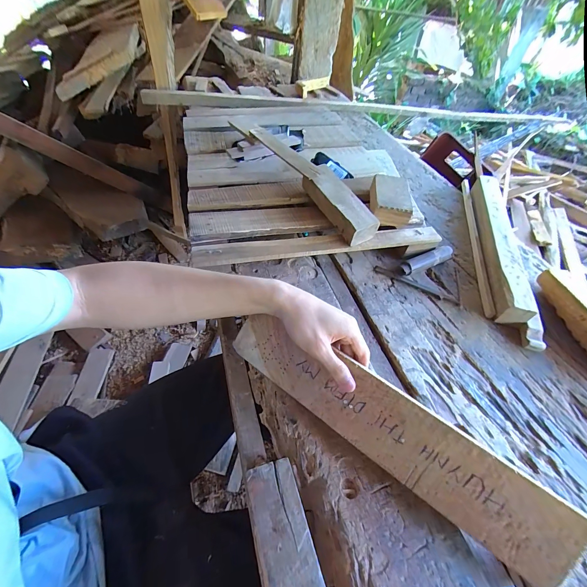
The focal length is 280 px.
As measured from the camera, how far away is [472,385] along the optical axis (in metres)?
0.41

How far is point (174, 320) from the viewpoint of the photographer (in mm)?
344

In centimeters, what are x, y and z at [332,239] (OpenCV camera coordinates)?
(7.3, -9.9, 52.7)

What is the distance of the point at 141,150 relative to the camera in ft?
4.90

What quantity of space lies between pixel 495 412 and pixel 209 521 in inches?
17.22

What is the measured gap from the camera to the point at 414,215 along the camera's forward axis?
0.58 meters

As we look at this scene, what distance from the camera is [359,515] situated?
0.30 meters

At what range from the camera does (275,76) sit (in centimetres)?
161.3

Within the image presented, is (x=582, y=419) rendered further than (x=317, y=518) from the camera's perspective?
Yes

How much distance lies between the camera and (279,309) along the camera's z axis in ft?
1.08

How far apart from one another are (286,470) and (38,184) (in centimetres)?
160.8

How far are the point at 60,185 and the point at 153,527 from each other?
167.2cm

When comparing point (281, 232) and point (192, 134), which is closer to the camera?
point (281, 232)

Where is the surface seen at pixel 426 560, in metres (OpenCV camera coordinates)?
(0.130, 0.262, 0.280)

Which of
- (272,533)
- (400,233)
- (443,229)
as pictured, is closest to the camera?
(272,533)

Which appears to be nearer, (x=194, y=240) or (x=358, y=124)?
(x=194, y=240)

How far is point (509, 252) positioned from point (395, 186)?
243 mm

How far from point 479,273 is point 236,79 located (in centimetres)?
182.6

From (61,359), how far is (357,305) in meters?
1.19

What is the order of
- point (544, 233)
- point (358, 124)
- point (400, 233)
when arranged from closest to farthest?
point (400, 233) < point (358, 124) < point (544, 233)

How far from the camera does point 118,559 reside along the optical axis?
0.34m

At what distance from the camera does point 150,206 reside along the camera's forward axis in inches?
60.85

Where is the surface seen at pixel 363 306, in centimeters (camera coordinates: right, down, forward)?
(12.1, 2.2, 49.1)
